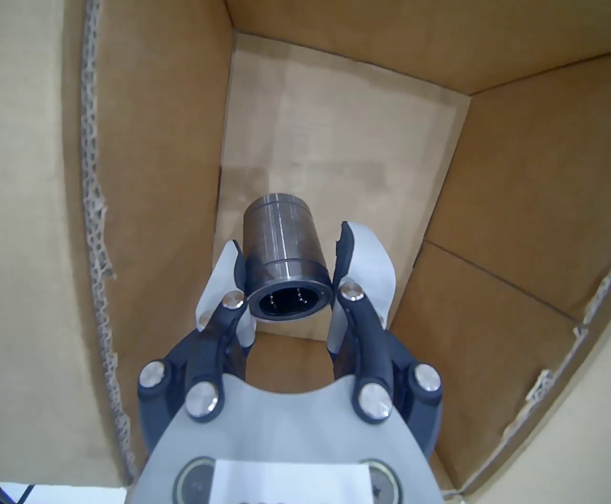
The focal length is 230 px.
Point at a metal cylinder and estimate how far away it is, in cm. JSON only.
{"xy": [283, 257], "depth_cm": 11.4}
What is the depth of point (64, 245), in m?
0.071
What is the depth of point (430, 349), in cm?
20.4
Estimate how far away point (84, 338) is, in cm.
8.5
